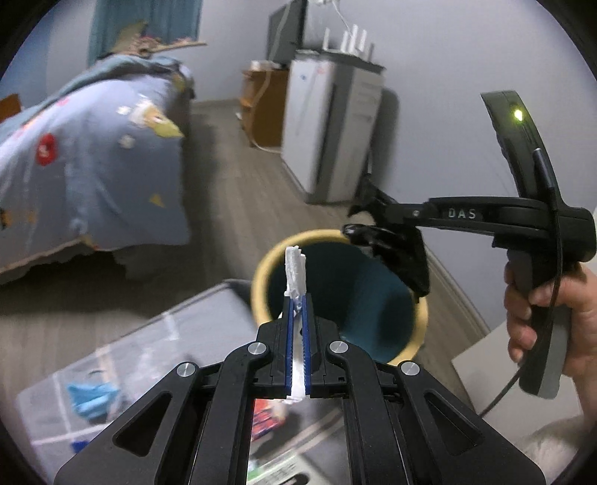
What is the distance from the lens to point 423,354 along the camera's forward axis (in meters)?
0.500

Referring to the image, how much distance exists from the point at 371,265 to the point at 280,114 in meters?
1.158

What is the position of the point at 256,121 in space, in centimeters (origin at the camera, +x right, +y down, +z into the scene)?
(-24.8, -72.9, 117.6)

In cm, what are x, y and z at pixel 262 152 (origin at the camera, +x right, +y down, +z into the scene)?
(-21.5, -55.9, 126.7)

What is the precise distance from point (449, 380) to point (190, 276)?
2.566 feet

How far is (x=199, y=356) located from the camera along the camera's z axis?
247 mm

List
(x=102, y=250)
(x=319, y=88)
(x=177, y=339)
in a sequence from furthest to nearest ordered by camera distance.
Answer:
(x=319, y=88), (x=102, y=250), (x=177, y=339)

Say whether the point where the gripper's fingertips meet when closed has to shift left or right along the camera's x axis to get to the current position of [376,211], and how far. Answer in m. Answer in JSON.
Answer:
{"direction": "right", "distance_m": 0.081}

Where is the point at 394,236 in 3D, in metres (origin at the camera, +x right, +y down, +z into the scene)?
(0.091, -0.010, 0.207)

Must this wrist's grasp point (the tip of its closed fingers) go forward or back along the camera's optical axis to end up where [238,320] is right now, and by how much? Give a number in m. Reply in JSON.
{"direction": "forward", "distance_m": 0.161}

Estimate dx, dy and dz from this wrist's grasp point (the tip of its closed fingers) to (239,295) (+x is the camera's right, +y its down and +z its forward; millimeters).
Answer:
(-90, 39, 205)

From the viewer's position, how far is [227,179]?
996 mm

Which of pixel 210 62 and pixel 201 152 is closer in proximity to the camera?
pixel 201 152

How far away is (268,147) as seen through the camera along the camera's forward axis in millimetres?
1325

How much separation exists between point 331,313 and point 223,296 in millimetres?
283

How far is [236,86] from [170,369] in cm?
300.1

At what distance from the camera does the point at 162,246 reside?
54.2 centimetres

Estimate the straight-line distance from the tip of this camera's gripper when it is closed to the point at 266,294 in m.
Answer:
0.177

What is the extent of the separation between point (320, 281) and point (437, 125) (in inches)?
23.59

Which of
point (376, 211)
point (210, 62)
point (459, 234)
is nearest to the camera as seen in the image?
point (376, 211)

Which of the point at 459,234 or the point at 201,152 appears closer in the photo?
the point at 459,234

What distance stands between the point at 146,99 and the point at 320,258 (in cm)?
49.6

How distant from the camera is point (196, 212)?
2.624 feet

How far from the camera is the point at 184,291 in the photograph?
56.2 centimetres

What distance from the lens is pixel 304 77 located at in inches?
27.20

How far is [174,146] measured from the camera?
35.9cm

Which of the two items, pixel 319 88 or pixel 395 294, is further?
pixel 319 88
